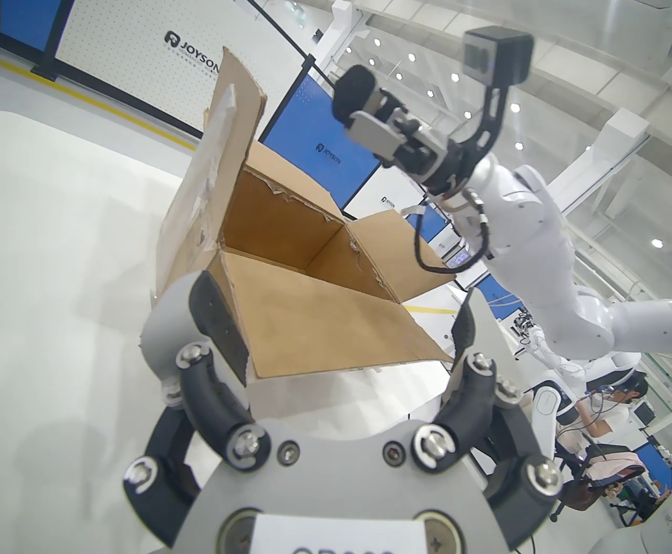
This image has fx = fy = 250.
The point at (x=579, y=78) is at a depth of 3.6 m.
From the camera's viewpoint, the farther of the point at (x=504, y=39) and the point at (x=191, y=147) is the point at (x=191, y=147).
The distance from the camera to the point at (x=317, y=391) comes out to 0.4 m.
